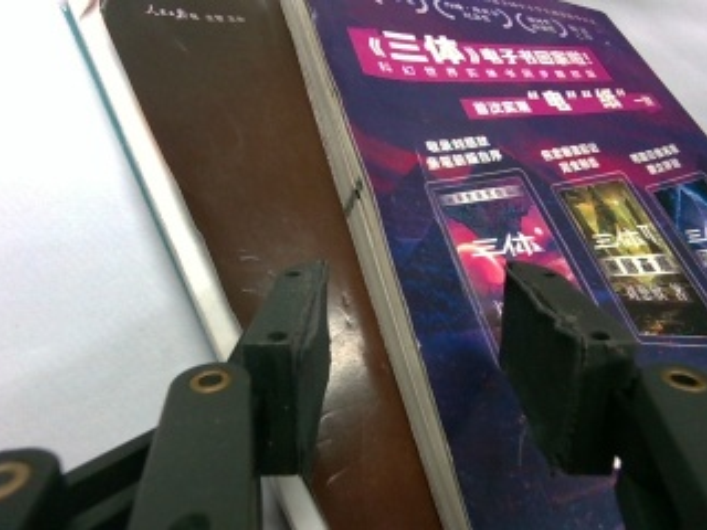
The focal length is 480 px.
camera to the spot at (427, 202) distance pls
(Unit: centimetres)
13.4 centimetres.
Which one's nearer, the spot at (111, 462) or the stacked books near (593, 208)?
The spot at (111, 462).
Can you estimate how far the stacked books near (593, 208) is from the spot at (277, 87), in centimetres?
11.0 centimetres.
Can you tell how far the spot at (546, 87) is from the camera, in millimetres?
186 millimetres.
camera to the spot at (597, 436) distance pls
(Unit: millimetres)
69 millimetres.
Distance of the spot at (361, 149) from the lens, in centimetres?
13.7 centimetres.
